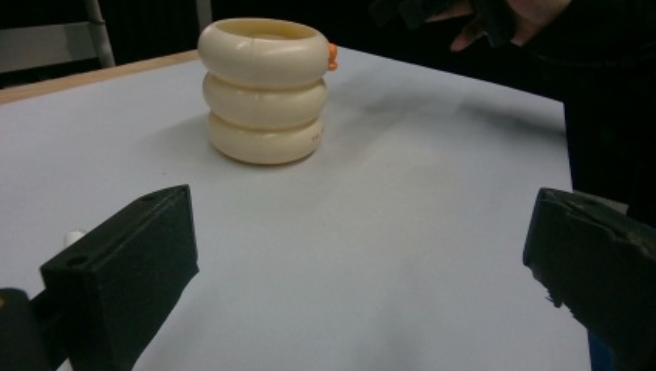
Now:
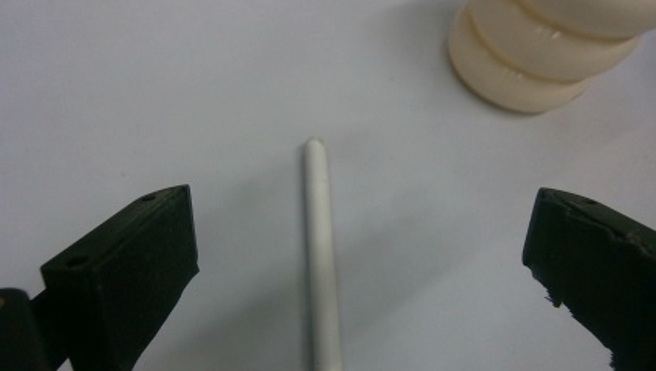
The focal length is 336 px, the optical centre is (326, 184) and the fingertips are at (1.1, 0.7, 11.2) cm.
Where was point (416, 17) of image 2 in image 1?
[181, 132]
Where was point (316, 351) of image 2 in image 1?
out of view
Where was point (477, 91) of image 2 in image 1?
[244, 160]
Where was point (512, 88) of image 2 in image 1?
[262, 145]
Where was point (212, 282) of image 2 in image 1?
out of view
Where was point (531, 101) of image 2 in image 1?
[282, 150]
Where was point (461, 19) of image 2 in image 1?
[207, 116]
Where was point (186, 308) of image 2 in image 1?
out of view
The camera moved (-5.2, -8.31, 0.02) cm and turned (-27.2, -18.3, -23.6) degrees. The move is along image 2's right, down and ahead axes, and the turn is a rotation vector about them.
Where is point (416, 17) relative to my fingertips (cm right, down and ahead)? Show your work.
In image 1: (181, 132)
Lens distortion: small
Corrected for the turn = (181, 132) rotated by (27.2, 18.3, 23.6) degrees = (349, -90)
Parallax in y = -90 - 17 = -107 px
Pixels from centre = -90 - 184 = -274 px
Depth = (focal length × move down - pixels from centre × move ahead) / parallax = (336 × (-8.31) - (-274) × 0.02) / (-107) = (-2792.16 - (-5.48)) / (-107) = -2786.68 / (-107) = 26.0 cm
Right of the camera ≈ 7.1 cm
Down from the camera ≈ -13.1 cm
From the fingertips = (right, down, depth) - fingertips = (7.1, -13.1, 26.0) - (1.1, 0.7, 11.2) = (6.0, -13.8, 14.8) cm
Between the fingers? no
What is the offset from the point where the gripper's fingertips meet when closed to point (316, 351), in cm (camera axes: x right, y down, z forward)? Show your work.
In image 1: out of view, so can't triangulate
Depth ≈ 15.4 cm
Right of the camera = (x - centre x) × depth / focal length = (316 - 326) × 15.4 / 336 = -0.5 cm
Down from the camera = (y - centre y) × depth / focal length = (351 - 184) × 15.4 / 336 = 7.7 cm
From the fingertips = (right, down, depth) - fingertips = (-0.5, 7.7, 15.4) - (1.1, 0.7, 11.2) = (-1.6, 7.0, 4.2) cm
Between the fingers? no
